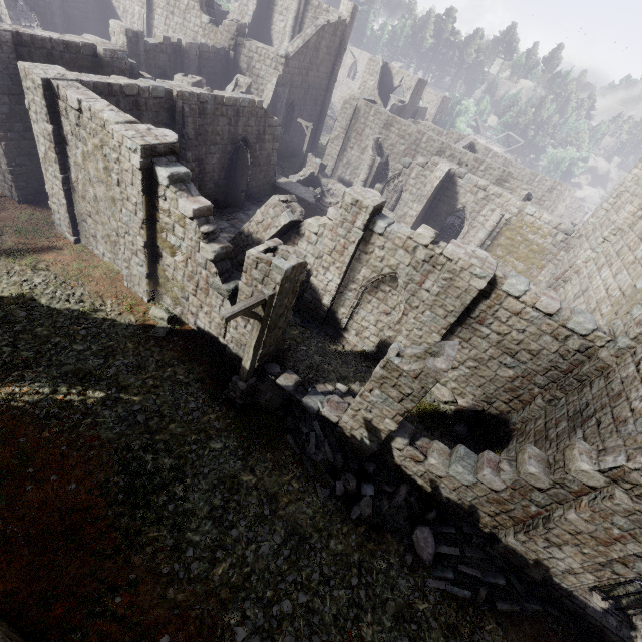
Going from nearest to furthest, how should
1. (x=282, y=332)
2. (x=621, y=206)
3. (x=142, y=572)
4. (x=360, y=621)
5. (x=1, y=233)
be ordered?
1. (x=142, y=572)
2. (x=360, y=621)
3. (x=282, y=332)
4. (x=1, y=233)
5. (x=621, y=206)

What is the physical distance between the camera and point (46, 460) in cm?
779

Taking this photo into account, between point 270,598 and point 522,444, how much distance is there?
9.55 meters

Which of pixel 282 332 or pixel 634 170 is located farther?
pixel 634 170

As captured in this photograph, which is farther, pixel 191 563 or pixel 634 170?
pixel 634 170

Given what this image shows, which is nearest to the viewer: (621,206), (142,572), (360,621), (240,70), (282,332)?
(142,572)

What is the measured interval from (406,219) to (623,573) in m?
19.6

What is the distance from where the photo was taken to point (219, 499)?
8445mm

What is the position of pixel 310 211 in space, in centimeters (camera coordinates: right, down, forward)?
(-74, -767, 2242)

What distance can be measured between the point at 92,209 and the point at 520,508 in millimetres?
17002

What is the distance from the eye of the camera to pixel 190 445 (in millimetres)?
9195

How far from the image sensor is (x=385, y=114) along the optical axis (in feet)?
86.2

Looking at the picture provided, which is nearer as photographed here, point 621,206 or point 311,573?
point 311,573

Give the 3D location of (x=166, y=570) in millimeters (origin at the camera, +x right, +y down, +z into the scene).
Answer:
(-3404, 5475, 7051)

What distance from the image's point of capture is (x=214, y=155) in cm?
1758

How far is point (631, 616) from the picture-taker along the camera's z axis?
8.66 metres

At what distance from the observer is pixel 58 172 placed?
468 inches

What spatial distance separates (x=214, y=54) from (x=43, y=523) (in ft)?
104

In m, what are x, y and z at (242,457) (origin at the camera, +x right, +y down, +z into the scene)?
(-2.31, 4.02, 9.43)

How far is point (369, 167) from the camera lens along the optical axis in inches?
968

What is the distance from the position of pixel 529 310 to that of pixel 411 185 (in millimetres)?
16676

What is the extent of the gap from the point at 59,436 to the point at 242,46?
31163 millimetres

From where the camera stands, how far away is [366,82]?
37750 millimetres
